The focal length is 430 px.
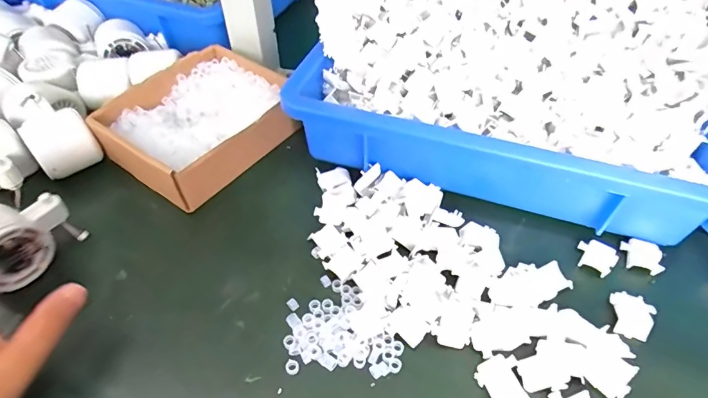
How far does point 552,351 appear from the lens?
1.010ft

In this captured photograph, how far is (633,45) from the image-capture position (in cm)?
39.8

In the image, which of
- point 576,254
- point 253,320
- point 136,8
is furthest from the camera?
point 136,8

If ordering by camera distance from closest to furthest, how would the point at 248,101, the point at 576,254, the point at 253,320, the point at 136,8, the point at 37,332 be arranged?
the point at 37,332 → the point at 253,320 → the point at 576,254 → the point at 248,101 → the point at 136,8

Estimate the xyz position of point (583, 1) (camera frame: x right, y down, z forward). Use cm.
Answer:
(21.7, -18.7, 40.9)

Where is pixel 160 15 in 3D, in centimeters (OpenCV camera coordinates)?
(-24.1, -22.9, 53.9)

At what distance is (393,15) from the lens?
0.415 metres

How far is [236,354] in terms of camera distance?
0.311 metres

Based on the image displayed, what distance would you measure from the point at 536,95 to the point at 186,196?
0.339 meters

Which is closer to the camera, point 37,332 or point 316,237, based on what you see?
point 37,332

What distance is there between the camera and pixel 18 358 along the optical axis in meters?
0.261

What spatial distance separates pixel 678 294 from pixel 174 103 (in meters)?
0.503

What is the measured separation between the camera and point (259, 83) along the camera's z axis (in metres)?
0.472

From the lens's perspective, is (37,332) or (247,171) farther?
(247,171)

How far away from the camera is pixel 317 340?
1.027 feet

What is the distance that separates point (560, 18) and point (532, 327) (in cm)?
28.8

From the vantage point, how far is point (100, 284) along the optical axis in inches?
13.65

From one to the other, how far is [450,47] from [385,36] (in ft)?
0.206

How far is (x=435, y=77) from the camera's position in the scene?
0.401 m

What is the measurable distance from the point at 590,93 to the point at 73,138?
0.476m

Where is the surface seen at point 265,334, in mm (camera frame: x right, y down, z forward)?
(-66, 100, 319)

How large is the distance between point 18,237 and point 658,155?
1.693 feet

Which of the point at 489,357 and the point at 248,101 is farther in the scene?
the point at 248,101
